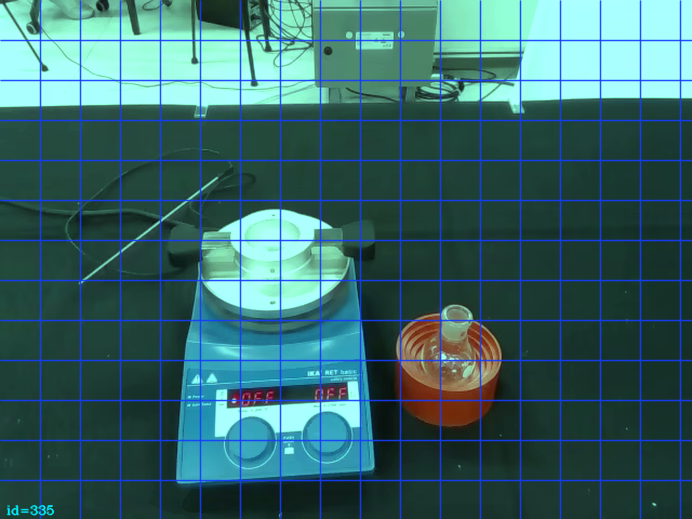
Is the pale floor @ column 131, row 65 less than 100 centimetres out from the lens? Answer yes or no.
no
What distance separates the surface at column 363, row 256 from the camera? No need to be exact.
roughly 60 centimetres
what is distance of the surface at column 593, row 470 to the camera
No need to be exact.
roughly 56 centimetres
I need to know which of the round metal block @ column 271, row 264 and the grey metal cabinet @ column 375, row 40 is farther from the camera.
the grey metal cabinet
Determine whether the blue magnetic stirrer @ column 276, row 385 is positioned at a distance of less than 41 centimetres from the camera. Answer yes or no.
no
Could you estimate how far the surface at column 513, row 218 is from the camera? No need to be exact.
roughly 83 centimetres
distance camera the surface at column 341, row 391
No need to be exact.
roughly 56 centimetres
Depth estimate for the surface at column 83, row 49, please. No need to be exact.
roughly 297 centimetres
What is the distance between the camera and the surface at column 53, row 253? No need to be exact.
roughly 77 centimetres
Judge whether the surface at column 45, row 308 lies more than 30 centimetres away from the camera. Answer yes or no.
yes
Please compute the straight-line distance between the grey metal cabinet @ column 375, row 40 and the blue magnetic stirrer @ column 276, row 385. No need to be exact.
roughly 200 centimetres
